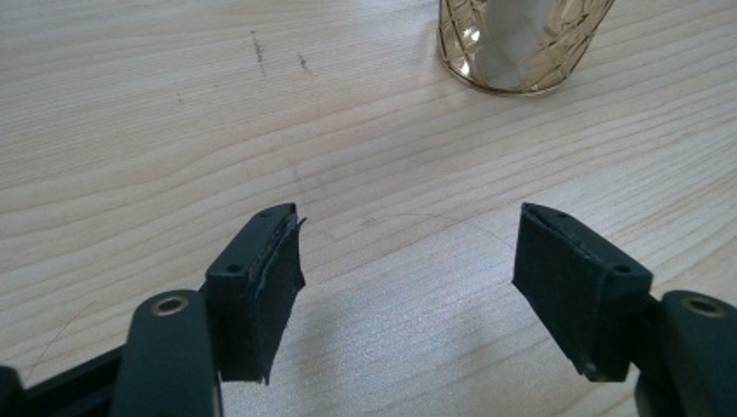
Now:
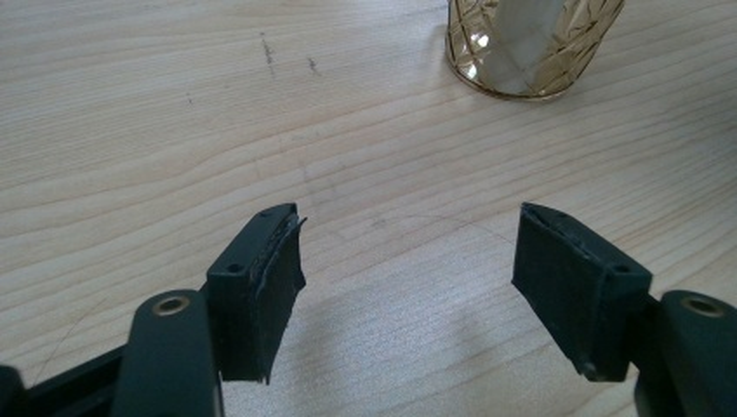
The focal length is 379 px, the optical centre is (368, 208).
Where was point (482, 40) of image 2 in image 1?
[475, 35]
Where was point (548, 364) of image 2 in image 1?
[539, 362]
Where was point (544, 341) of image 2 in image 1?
[536, 339]
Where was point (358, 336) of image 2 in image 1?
[348, 336]
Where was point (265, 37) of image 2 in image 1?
[255, 35]
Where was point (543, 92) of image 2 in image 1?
[535, 87]
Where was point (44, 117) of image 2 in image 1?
[33, 119]
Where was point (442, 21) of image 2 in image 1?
[434, 17]
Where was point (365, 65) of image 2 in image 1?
[357, 62]
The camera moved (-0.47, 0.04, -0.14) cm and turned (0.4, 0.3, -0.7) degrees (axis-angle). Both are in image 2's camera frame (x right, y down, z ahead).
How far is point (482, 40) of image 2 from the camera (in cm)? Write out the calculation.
Match in image 1: (475, 35)
Lens distortion: small
Without the rotation = (475, 35) rotated by (-0.4, -0.3, 0.7) degrees = (475, 40)
Parallax in x = 475 - 482 = -7 px, too small to triangulate
Depth ≈ 16.9 cm
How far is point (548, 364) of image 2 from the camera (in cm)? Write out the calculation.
Match in image 1: (539, 362)
Lens distortion: small
Without the rotation = (539, 362) rotated by (-0.4, -0.3, 0.7) degrees = (535, 367)
Parallax in x = 535 - 548 = -13 px
Pixels from centre = 535 - 368 = 167 px
Depth = (focal length · move right - pixels from centre · move ahead) / parallax = (379 · (-0.47) - 167 · (-0.14)) / (-13) = (-178.13 - (-23.38)) / (-13) = -154.75 / (-13) = 11.9 cm
